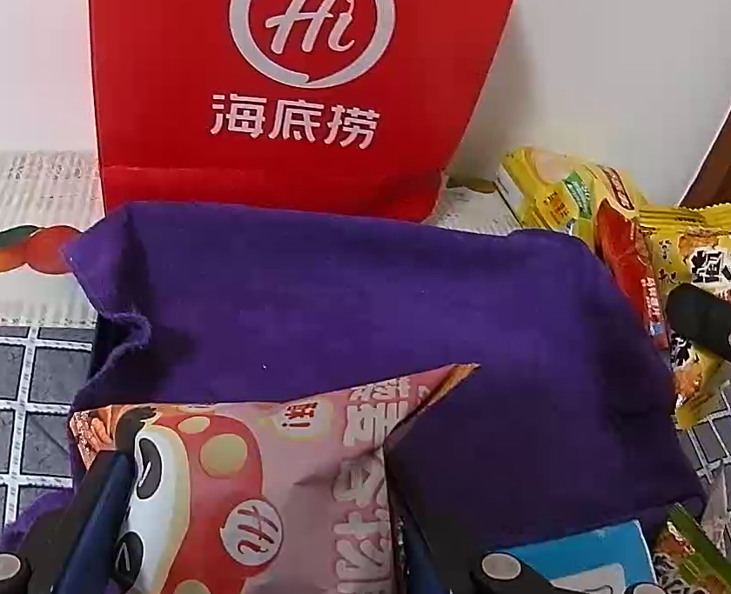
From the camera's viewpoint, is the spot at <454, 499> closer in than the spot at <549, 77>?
Yes
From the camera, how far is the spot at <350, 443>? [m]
0.096 m
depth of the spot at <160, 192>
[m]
0.300 m
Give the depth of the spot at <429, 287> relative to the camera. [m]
0.343 m
